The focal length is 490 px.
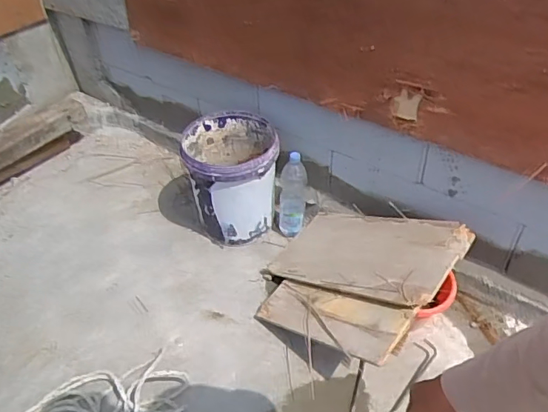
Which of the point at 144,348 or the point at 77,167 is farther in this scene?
the point at 77,167

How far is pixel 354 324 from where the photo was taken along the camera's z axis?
1.183 meters

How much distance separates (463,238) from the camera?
1.212 m

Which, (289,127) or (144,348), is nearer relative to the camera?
(144,348)

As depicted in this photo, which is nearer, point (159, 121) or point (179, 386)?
point (179, 386)

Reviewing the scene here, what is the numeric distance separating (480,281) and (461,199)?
0.254 meters

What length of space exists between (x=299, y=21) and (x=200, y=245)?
29.89 inches

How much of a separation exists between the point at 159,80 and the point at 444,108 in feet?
3.434

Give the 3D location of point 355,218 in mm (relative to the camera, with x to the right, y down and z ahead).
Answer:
(249, 40, 1499)

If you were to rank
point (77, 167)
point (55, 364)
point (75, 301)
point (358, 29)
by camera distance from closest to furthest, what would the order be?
point (358, 29), point (55, 364), point (75, 301), point (77, 167)

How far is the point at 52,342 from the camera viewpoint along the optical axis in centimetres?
134.9

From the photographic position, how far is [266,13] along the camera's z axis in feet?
4.255

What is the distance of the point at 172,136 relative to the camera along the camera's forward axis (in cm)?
192.2

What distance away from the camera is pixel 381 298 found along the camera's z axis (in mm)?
1181

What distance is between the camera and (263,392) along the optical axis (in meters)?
1.239

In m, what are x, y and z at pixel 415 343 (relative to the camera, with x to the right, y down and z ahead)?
(0.381, 0.371, 1.316)

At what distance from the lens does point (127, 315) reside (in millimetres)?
1423

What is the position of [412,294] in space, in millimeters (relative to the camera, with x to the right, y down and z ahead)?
(323, 206, 1135)

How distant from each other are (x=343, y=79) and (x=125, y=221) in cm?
90.4

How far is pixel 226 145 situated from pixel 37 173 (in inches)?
30.57

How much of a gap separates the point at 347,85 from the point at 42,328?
1.077 meters

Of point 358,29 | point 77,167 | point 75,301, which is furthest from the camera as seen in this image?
point 77,167

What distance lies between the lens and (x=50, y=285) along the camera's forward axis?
4.871 ft
